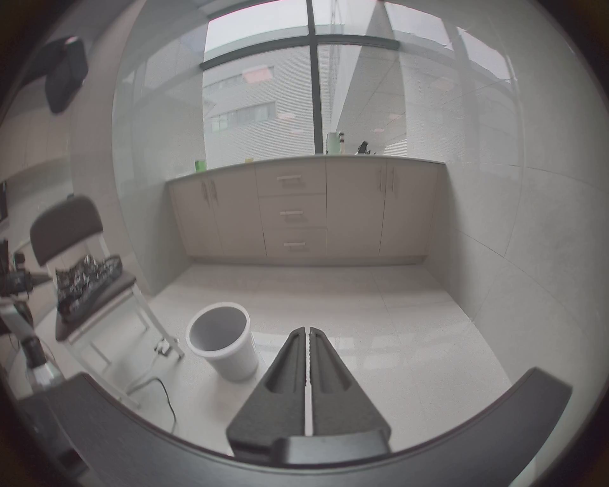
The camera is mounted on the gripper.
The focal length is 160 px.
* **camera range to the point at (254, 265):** 134 centimeters
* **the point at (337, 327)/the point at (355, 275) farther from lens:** The point at (355, 275)
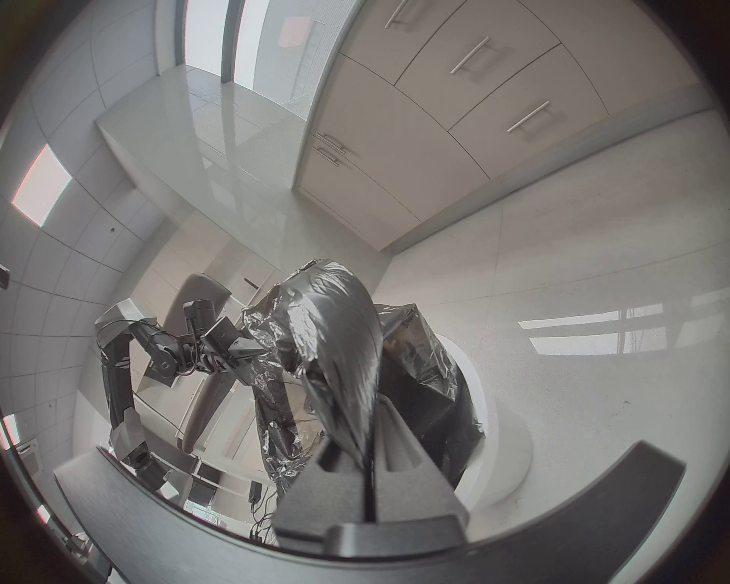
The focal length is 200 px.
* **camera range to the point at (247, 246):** 91 centimeters
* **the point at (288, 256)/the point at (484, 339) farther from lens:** The point at (288, 256)
